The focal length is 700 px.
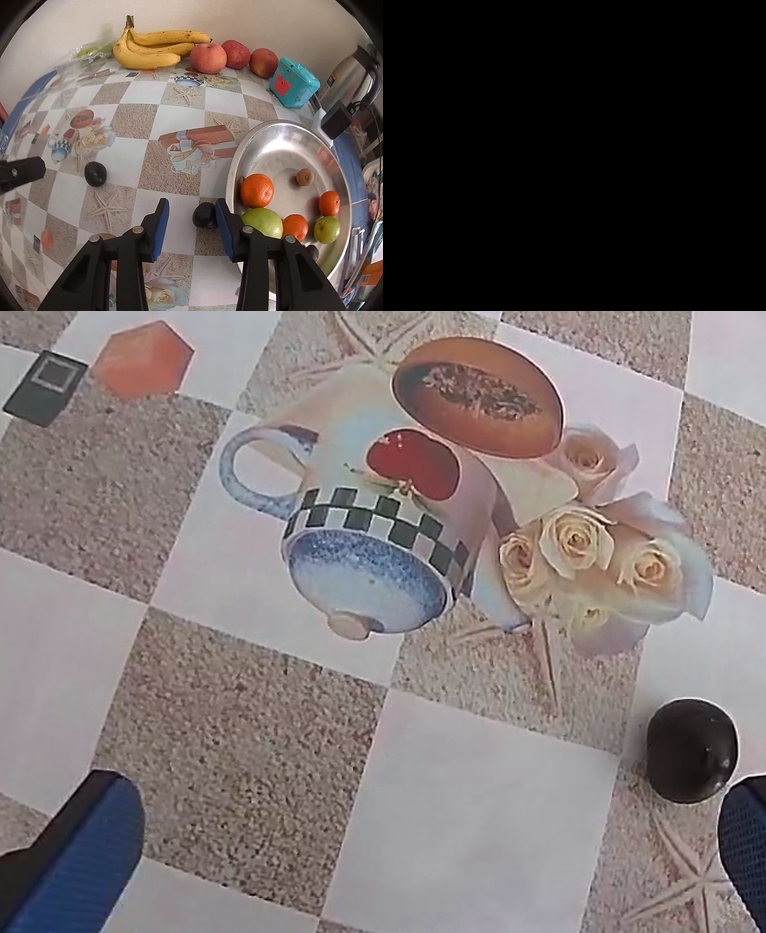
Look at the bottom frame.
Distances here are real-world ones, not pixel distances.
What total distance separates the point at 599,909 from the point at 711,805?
0.148 feet

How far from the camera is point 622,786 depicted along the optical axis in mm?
177

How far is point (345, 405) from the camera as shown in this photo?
19.5 centimetres

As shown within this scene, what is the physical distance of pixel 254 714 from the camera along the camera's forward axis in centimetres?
17.2

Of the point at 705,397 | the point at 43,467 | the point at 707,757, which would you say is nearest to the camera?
the point at 707,757

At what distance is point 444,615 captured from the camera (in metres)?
0.183

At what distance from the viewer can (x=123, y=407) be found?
0.187m

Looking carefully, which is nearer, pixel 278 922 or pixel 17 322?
pixel 278 922

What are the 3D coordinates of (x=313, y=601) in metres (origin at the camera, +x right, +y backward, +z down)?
(-0.018, -0.181, -0.005)

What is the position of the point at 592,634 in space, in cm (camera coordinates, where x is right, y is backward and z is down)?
(5.8, -18.6, 0.4)

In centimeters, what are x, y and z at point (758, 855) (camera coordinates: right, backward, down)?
(5.7, -9.2, 3.7)

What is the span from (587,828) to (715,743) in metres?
0.040

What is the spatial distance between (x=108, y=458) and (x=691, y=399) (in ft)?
0.608

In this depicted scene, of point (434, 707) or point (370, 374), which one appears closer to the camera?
point (434, 707)

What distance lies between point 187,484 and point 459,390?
0.279 ft

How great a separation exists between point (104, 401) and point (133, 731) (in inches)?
3.79

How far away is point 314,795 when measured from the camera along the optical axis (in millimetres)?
168

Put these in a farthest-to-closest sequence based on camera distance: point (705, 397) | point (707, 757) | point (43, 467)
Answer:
point (705, 397) > point (43, 467) > point (707, 757)

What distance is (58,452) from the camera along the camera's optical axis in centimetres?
18.2

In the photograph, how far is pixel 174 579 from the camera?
17.8cm

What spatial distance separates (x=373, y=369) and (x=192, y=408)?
55mm

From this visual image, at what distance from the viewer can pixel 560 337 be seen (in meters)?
0.208
